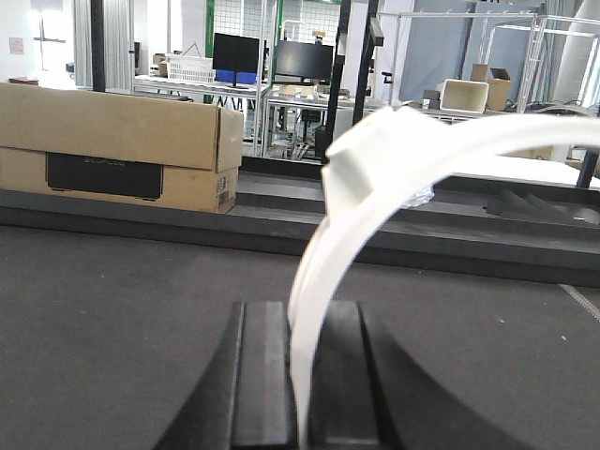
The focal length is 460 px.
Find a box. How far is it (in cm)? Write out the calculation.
Location: (97, 145)
Opposite edges: (112, 200), (123, 95)
Size in the image = sqrt((123 - 112)^2 + (200 - 95)^2) = 106 px
Actual size ≈ 21.4 cm
Depth = focal length * actual size / size in the image = 460 * 21.4 / 106 = 92.9 cm
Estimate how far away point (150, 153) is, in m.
0.935
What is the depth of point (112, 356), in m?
0.615
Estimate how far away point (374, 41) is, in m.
1.519
